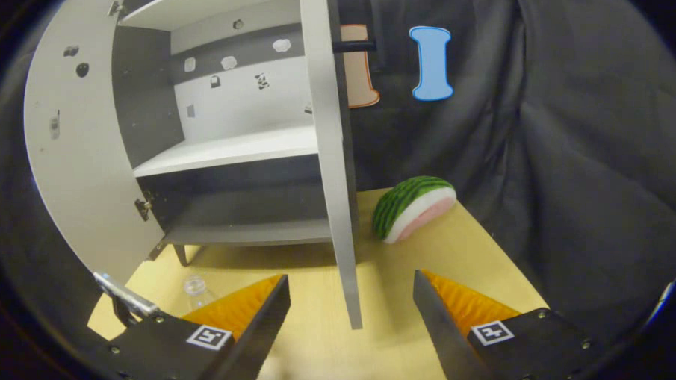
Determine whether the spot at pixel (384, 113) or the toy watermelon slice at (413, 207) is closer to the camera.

I'd say the toy watermelon slice at (413, 207).

